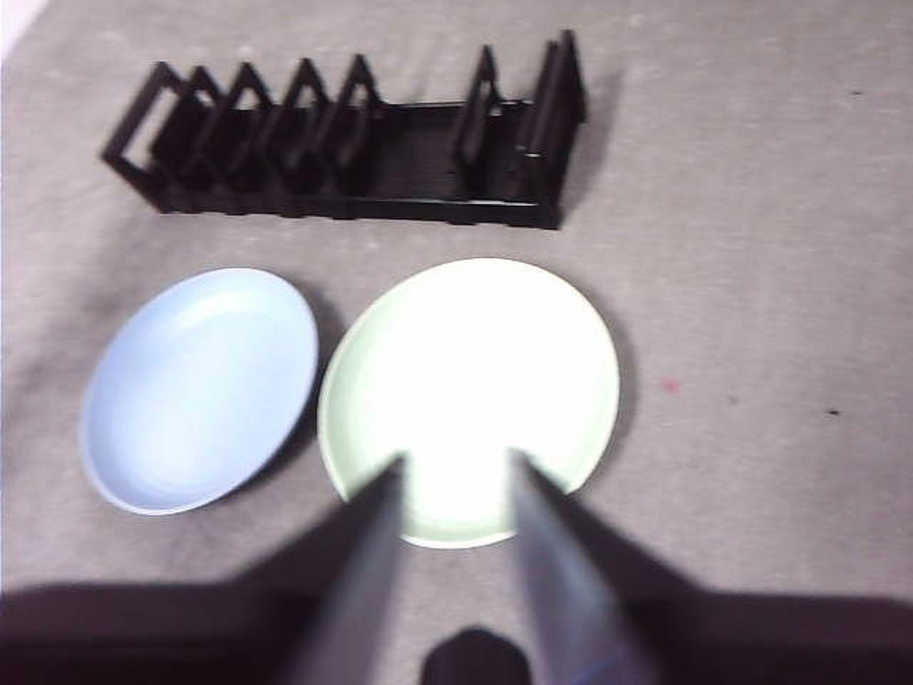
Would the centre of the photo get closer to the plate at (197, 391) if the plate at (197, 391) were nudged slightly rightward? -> yes
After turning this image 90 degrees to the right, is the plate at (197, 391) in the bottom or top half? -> top
